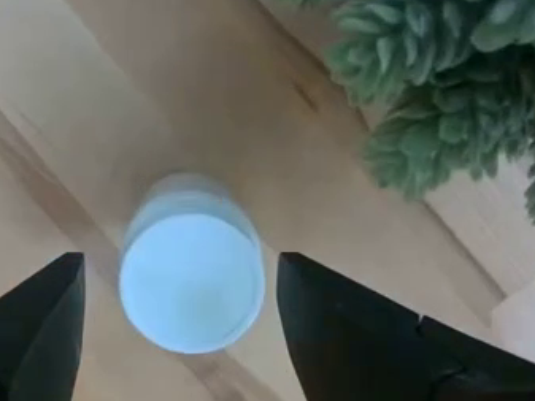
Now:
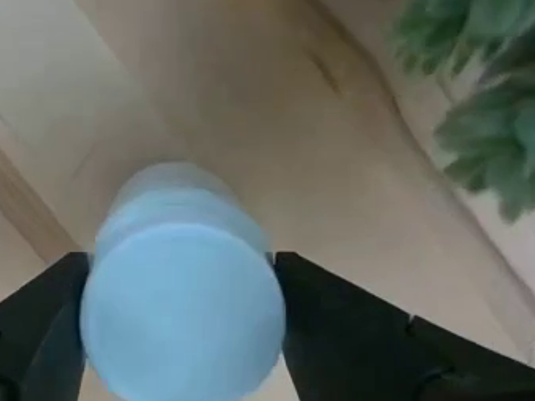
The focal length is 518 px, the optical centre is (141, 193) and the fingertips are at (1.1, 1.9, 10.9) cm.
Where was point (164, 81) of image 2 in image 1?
[174, 106]
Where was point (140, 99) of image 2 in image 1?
[155, 121]
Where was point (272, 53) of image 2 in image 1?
[259, 80]
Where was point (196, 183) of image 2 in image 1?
[201, 189]
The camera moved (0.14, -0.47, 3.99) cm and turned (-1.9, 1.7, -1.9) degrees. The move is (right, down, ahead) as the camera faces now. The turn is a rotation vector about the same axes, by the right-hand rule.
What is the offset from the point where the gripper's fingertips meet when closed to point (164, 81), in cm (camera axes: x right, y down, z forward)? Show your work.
Match in image 1: (174, 106)
Lens distortion: small
Corrected for the turn = (174, 106) rotated by (1.9, -1.7, 1.9) degrees = (162, 89)
Shift in y = 89 - 81 = 8 px, too small to triangulate
Depth by eye ~ 15.9 cm
Right of the camera = (x - centre x) * depth / focal length = (164 - 141) * 15.9 / 518 = 0.7 cm
Down from the camera = (y - centre y) * depth / focal length = (81 - 193) * 15.9 / 518 = -3.4 cm
Offset = (right, down, depth) - fingertips = (0.7, -3.4, 15.9) - (1.1, 1.9, 10.9) = (-0.4, -5.3, 5.0) cm
Would the fingertips close on that exact spot? no
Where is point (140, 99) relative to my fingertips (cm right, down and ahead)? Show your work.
Match in image 1: (155, 121)
Lens distortion: small
Corrected for the turn = (155, 121) rotated by (1.9, -1.7, 1.9) degrees = (142, 104)
Shift in y = 104 - 99 = 5 px, too small to triangulate
Depth by eye ~ 16.0 cm
Right of the camera = (x - centre x) * depth / focal length = (140 - 141) * 16.0 / 518 = 0.0 cm
Down from the camera = (y - centre y) * depth / focal length = (99 - 193) * 16.0 / 518 = -2.9 cm
Offset = (right, down, depth) - fingertips = (0.0, -2.9, 16.0) - (1.1, 1.9, 10.9) = (-1.1, -4.8, 5.1) cm
Would the fingertips close on that exact spot? no
